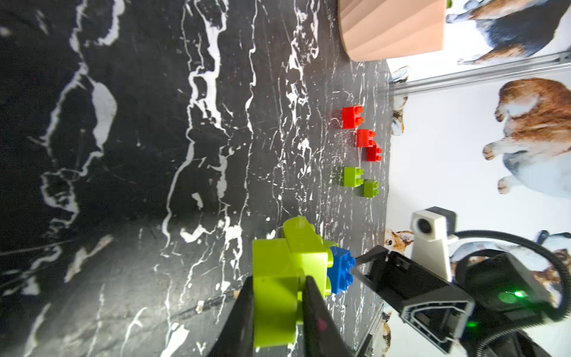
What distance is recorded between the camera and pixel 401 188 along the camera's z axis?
731 millimetres

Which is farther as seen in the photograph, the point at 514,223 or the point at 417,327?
the point at 514,223

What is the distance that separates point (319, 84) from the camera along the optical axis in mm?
253

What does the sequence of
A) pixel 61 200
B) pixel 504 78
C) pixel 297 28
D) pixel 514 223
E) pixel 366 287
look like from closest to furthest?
pixel 61 200
pixel 297 28
pixel 366 287
pixel 514 223
pixel 504 78

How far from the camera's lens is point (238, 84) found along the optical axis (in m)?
0.151

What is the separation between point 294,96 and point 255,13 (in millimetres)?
76

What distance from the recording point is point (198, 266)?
0.132 m

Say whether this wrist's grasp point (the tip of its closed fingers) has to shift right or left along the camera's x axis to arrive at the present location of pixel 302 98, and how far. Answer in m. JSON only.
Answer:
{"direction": "right", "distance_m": 0.026}

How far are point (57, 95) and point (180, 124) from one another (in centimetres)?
4.9

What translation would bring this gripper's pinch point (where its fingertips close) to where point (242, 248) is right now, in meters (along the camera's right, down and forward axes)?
(-0.029, 0.005, 0.067)

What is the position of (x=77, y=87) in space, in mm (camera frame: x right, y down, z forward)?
(-85, -34, 84)

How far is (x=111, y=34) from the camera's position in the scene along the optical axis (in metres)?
0.092

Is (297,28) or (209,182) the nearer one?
(209,182)

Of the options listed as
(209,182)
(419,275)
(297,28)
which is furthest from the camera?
(419,275)

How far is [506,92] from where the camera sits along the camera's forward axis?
593 millimetres

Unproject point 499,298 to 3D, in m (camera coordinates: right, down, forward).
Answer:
(0.266, 0.139, 0.240)

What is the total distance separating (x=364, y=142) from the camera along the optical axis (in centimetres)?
38.3

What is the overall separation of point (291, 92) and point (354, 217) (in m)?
0.285

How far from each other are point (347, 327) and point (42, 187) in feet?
1.608

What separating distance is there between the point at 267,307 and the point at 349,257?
0.461 ft

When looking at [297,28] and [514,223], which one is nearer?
[297,28]

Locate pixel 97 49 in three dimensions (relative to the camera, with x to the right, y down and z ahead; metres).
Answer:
(-0.080, -0.052, 0.088)

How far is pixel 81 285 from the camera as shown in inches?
3.44

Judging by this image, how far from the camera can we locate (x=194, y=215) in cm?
12.8

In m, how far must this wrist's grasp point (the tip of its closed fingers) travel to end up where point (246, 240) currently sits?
0.076

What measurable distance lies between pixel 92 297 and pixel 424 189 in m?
0.840

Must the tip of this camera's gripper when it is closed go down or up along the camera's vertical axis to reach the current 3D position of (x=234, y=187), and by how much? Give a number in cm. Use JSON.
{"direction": "up", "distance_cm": 4.1}
